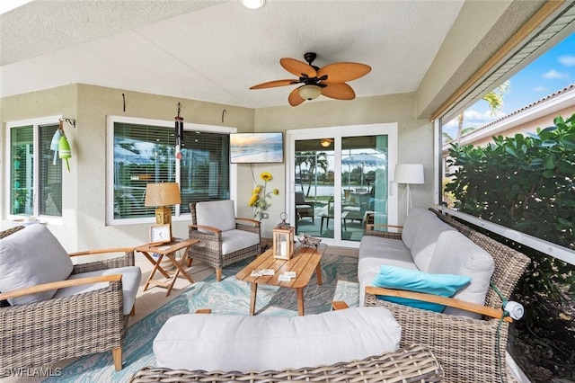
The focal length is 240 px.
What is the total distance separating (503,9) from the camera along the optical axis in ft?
4.59

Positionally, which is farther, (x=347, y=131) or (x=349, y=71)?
(x=347, y=131)

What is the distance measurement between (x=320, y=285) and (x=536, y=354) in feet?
5.92

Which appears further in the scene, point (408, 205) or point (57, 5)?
point (408, 205)

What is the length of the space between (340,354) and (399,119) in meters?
3.96

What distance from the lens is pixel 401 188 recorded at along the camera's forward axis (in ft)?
13.0

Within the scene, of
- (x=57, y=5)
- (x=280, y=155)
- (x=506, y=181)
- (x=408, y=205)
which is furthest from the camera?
(x=280, y=155)

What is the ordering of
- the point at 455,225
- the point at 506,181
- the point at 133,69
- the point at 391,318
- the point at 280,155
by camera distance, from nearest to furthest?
the point at 391,318 → the point at 506,181 → the point at 455,225 → the point at 133,69 → the point at 280,155

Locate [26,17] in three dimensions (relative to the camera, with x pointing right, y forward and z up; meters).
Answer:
(-1.81, 1.69, 1.20)

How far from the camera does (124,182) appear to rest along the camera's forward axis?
3.84 meters

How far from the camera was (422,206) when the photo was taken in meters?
3.82

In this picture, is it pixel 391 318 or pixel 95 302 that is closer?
pixel 391 318

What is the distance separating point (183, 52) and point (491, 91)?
3.06 metres

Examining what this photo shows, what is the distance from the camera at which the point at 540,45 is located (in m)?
1.57

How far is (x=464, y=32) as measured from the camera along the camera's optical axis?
1.93 metres

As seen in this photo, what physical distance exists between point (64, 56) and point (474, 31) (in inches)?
157

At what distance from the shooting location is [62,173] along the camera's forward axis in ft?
12.1

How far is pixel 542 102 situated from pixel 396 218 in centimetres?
267

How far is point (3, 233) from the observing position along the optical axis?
183 centimetres

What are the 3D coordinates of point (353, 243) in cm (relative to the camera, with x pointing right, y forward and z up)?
(117, 434, -92)

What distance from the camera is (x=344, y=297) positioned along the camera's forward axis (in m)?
2.63

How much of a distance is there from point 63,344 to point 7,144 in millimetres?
4546

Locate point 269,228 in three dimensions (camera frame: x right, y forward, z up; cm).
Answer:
(-36, 477, -73)
